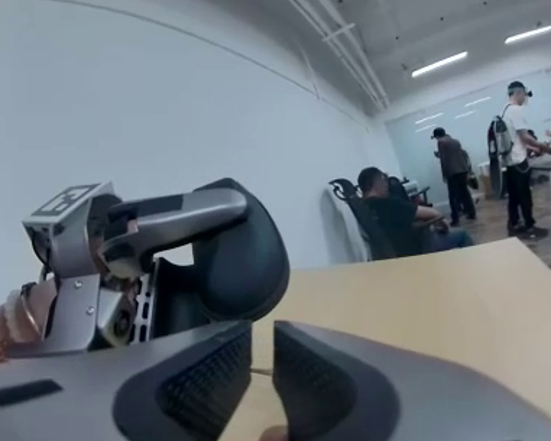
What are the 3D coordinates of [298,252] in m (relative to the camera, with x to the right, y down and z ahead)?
(0.137, 0.189, 1.284)

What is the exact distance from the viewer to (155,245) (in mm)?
129

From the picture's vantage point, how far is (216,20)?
1.115 meters

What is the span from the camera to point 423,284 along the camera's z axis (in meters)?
0.565

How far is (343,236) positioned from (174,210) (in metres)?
1.816

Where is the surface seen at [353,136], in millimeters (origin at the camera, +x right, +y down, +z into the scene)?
(1079, -1139, 2792)

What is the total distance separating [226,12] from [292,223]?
5.410 feet

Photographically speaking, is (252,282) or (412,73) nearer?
(252,282)

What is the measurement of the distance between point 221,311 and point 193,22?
60.96 inches

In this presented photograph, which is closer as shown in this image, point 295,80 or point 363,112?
point 295,80

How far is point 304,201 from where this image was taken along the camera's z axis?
144.6cm

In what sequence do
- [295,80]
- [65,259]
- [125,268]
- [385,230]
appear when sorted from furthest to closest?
[295,80] → [385,230] → [125,268] → [65,259]

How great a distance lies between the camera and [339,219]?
1.828m

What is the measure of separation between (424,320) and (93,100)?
45.67 inches

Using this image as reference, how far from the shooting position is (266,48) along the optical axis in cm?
153.7

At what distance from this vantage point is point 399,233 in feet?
4.636

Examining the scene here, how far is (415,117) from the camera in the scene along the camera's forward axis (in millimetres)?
3984

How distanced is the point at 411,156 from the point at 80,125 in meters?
5.188

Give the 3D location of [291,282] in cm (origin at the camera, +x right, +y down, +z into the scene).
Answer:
(7.1, 27.3, 94.0)

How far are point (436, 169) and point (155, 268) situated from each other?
5.186 meters

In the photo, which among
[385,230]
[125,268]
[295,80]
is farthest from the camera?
[295,80]

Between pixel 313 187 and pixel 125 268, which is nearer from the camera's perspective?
pixel 125 268

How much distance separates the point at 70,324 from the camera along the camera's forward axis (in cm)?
8.6
